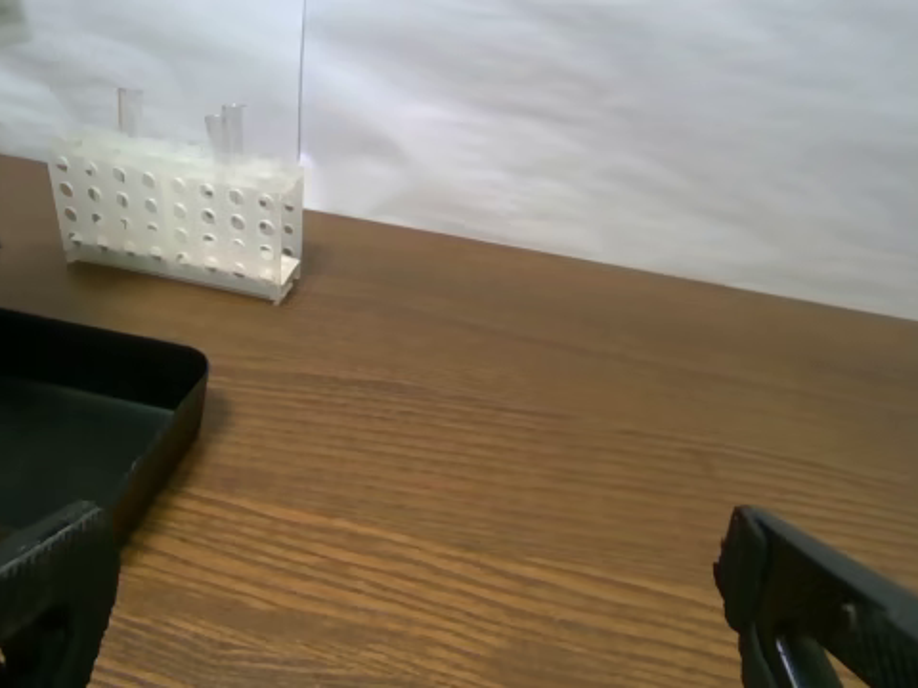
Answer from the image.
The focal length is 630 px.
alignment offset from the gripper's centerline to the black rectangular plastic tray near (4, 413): 0.234 meters to the left, 0.122 meters down
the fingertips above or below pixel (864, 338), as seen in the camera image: below
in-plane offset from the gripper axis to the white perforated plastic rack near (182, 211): 0.180 meters to the left, 0.055 meters down
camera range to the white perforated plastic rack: 0.463 meters
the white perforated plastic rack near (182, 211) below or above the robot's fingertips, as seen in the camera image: above
